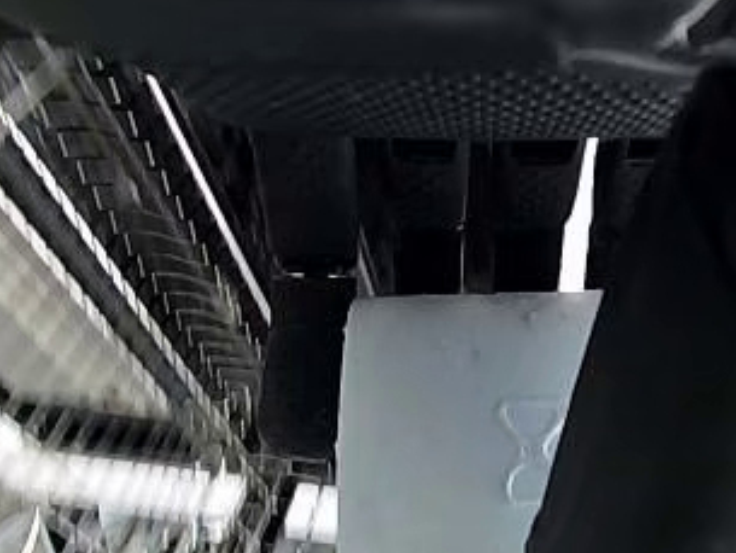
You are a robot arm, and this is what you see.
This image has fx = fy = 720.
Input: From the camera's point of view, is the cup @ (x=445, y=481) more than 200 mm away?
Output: No.
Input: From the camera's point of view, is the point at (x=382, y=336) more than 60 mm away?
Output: Yes.
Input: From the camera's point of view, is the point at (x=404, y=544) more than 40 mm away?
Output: Yes.
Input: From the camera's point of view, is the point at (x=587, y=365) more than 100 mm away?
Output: No.
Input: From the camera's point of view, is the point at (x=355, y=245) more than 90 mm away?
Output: Yes.
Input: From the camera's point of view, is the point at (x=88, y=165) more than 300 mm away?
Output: Yes.
